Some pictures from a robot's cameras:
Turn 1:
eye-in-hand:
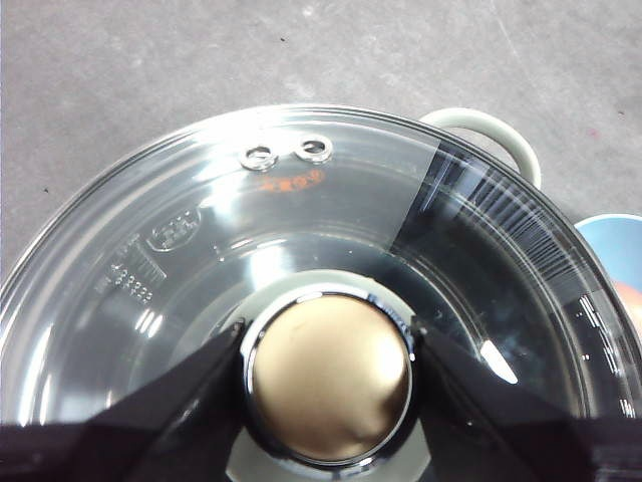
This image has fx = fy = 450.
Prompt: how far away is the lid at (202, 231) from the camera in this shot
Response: 20.4cm.

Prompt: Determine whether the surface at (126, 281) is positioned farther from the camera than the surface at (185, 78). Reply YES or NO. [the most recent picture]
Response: NO.

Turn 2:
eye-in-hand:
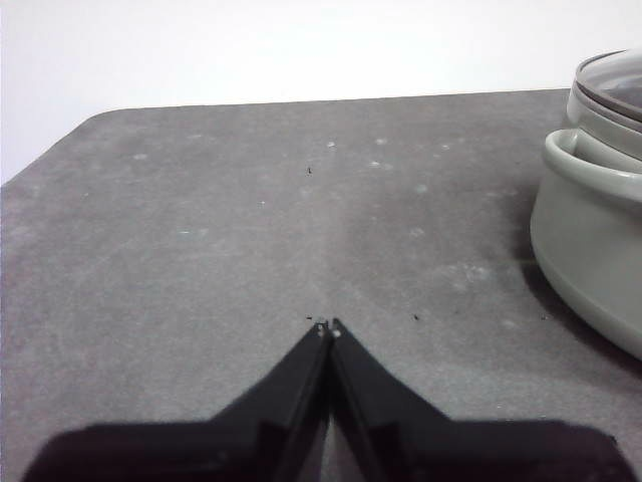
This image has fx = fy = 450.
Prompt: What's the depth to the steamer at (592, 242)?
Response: 24.8cm.

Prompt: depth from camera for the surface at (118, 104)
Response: 73.9cm.

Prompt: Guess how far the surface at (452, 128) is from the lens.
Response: 61.5cm.

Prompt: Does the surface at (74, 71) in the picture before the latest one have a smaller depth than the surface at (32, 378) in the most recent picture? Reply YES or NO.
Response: NO.

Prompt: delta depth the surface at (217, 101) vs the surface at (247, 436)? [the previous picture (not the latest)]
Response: 26.0cm.

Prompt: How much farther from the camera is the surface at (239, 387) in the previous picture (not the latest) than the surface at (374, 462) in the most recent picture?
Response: 3.8cm.

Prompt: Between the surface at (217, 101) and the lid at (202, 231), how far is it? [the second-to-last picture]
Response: 20.5cm.

